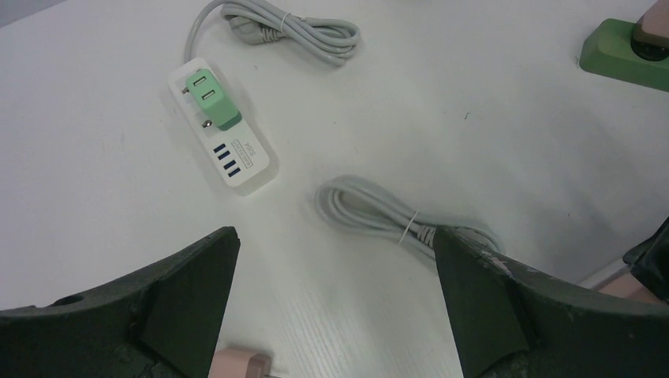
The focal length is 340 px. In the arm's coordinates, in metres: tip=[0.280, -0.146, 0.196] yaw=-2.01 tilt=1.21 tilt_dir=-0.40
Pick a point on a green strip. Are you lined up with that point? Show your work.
Green strip: at (622, 59)
Going straight down, the gripper lands at: (357, 270)
Error right in the picture ≈ 0.268 m
Error up in the picture ≈ 0.196 m
Picture right, in the arm's axes = (cos(yaw), sin(yaw)) = (cos(-2.01), sin(-2.01)) = (-0.425, -0.905)
Picture up, in the arm's axes = (-sin(yaw), cos(yaw)) = (0.905, -0.425)
Move = error right × picture right + error up × picture up = 0.268 × (-0.425, -0.905) + 0.196 × (0.905, -0.425) = (0.063, -0.326) m
Goal = tip + move = (0.280, -0.146) + (0.063, -0.326) = (0.343, -0.472) m
Length of the move = √(0.063² + (-0.326)²) = 0.332 m
Lined up (within 0.02 m)? 0.332 ≥ 0.02, so no
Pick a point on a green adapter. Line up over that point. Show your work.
Green adapter: at (210, 98)
Going straight down, the gripper lands at: (357, 270)
Error right in the picture ≈ -0.123 m
Error up in the picture ≈ 0.145 m
Picture right, in the arm's axes = (cos(yaw), sin(yaw)) = (cos(-2.01), sin(-2.01)) = (-0.425, -0.905)
Picture up, in the arm's axes = (-sin(yaw), cos(yaw)) = (0.905, -0.425)
Move = error right × picture right + error up × picture up = -0.123 × (-0.425, -0.905) + 0.145 × (0.905, -0.425) = (0.183, 0.050) m
Goal = tip + move = (0.280, -0.146) + (0.183, 0.050) = (0.463, -0.096) m
Length of the move = √(0.183² + 0.050²) = 0.190 m
Lined up before moving (within 0.02 m)? 0.190 ≥ 0.02, so no
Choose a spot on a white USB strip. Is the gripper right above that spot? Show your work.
White USB strip: at (237, 157)
Going straight down, the gripper lands at: (357, 270)
Error right in the picture ≈ -0.113 m
Error up in the picture ≈ 0.106 m
Picture right, in the arm's axes = (cos(yaw), sin(yaw)) = (cos(-2.01), sin(-2.01)) = (-0.425, -0.905)
Picture up, in the arm's axes = (-sin(yaw), cos(yaw)) = (0.905, -0.425)
Move = error right × picture right + error up × picture up = -0.113 × (-0.425, -0.905) + 0.106 × (0.905, -0.425) = (0.144, 0.057) m
Goal = tip + move = (0.280, -0.146) + (0.144, 0.057) = (0.424, -0.089) m
Length of the move = √(0.144² + 0.057²) = 0.155 m
Lined up (within 0.02 m)? 0.155 ≥ 0.02, so no
